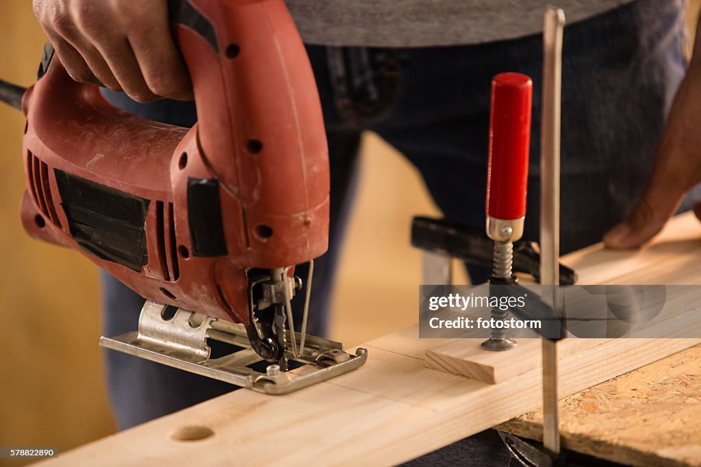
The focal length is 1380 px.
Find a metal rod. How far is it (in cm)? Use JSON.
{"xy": [551, 207], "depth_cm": 76.1}
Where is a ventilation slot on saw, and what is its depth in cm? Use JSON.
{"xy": [167, 240], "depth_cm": 82.6}
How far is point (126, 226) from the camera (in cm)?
85.7
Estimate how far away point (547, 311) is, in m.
0.78
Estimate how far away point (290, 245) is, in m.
0.78
